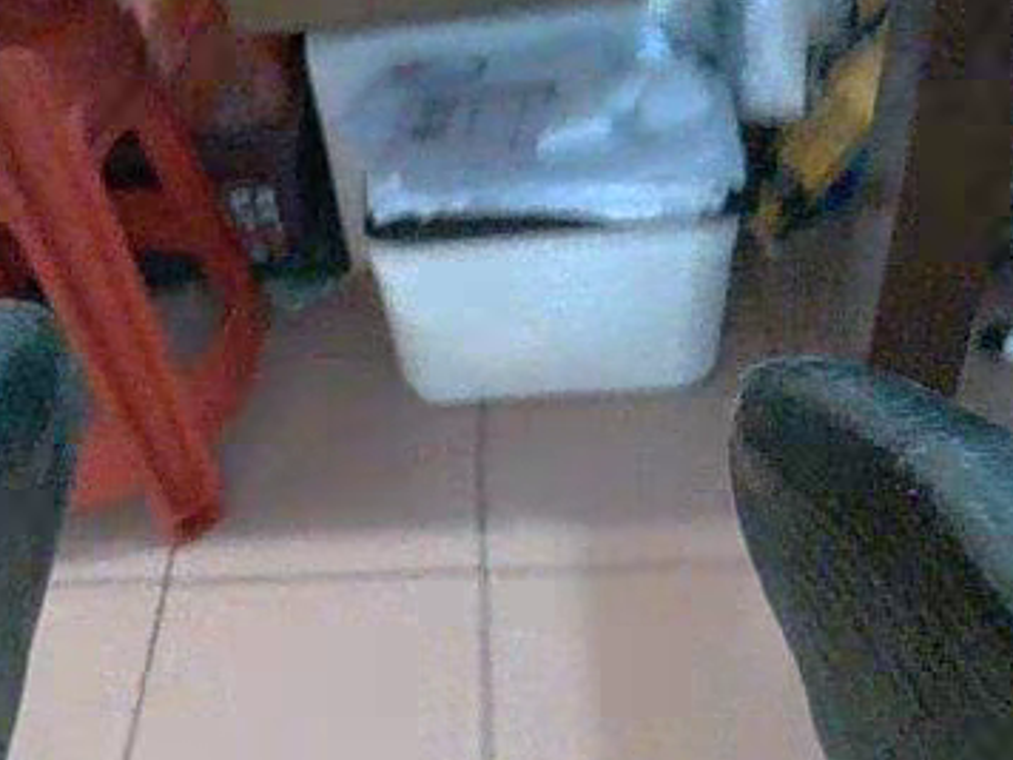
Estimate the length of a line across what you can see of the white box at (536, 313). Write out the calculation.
Physical size ≈ 28.6 cm
Endpoints: (392, 323), (724, 301)
Size in pixels = √((724 − 392)² + (323 − 301)²) = 333 px
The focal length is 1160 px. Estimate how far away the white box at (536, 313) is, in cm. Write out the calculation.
Depth = focal length × physical size ÷ size in pixels = 1160 × 28.6 ÷ 333 = 99.6 cm
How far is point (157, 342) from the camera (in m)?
0.943
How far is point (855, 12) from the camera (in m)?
0.970
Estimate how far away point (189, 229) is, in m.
1.132
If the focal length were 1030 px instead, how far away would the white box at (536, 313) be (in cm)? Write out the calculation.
Depth = focal length × physical size ÷ size in pixels = 1030 × 28.6 ÷ 333 = 88.5 cm
